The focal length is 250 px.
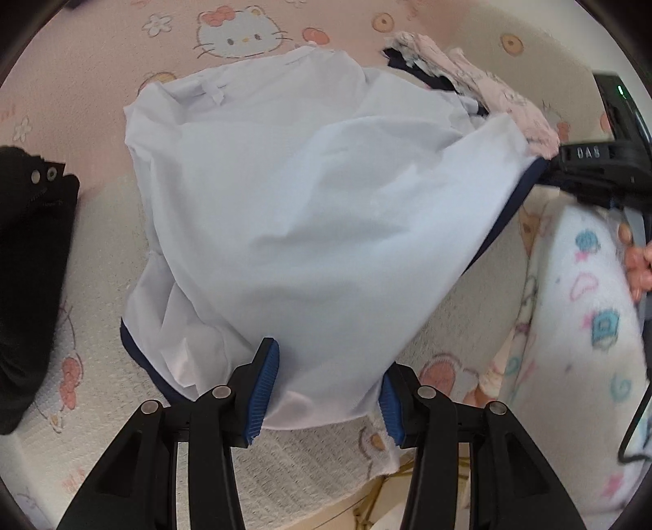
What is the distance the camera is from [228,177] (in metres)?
0.164

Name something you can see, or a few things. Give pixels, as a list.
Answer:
- black garment (29, 261)
- Hello Kitty bedspread (102, 82)

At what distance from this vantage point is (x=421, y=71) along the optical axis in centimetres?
31.5

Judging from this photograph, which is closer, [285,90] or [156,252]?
[156,252]

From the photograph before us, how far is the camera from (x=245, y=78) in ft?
0.948

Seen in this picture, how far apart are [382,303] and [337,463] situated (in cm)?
10.4

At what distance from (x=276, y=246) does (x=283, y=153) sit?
3.06 inches

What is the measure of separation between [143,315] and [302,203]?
122 mm

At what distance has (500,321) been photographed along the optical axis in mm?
160

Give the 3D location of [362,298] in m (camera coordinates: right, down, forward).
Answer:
(0.021, 0.012, 0.128)

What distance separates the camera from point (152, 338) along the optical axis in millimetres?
124

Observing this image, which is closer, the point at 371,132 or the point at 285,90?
the point at 371,132

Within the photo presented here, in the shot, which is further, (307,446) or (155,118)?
(155,118)

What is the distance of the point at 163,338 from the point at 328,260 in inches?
4.27

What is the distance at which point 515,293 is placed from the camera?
169 millimetres

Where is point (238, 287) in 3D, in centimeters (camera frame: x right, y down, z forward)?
(-4.7, 0.7, 13.5)

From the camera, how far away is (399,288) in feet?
0.409

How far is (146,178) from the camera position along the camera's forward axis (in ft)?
0.597
